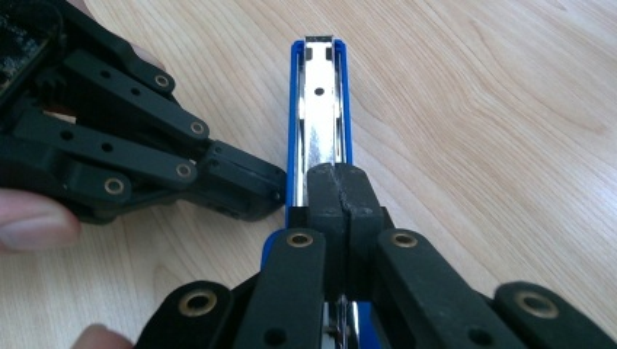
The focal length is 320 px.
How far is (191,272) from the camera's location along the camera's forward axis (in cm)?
13.7

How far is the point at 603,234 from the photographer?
0.140 m

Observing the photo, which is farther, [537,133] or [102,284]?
[537,133]

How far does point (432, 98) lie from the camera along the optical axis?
17.5 centimetres

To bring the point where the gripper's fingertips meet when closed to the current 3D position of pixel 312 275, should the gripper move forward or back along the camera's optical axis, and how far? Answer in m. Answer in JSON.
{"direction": "back", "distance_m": 0.054}

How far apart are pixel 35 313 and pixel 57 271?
1.7cm

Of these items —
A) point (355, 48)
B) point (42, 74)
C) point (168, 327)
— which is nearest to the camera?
point (168, 327)

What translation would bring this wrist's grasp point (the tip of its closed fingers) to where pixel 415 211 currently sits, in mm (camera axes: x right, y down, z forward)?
(41, 11, 34)

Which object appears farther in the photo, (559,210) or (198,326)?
(559,210)

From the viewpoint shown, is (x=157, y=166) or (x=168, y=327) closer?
(x=168, y=327)

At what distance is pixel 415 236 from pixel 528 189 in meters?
0.113

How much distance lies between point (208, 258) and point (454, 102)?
0.493 feet

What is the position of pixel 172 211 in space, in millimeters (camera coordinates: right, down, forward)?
(-64, 18, 150)

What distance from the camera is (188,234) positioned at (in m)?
0.145

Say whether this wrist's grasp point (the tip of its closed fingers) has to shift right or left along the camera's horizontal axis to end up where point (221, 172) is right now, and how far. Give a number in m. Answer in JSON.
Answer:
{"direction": "left", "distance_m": 0.040}

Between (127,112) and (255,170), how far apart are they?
0.161 feet

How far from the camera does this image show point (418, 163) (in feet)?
0.517

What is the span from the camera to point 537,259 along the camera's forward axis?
0.446 ft

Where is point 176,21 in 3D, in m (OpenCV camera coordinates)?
(-0.087, -0.101, 0.208)

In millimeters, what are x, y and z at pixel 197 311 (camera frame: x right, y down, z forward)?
(-19, 24, 54)

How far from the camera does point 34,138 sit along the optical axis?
3.30 inches

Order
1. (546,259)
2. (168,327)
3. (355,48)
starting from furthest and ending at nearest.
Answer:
(355,48)
(546,259)
(168,327)

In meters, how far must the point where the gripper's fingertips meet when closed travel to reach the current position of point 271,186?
0.026

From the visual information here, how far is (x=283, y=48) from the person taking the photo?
0.194 metres

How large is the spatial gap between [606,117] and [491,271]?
0.112 m

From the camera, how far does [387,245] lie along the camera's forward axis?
68 mm

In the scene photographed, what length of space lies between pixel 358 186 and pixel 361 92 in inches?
4.25
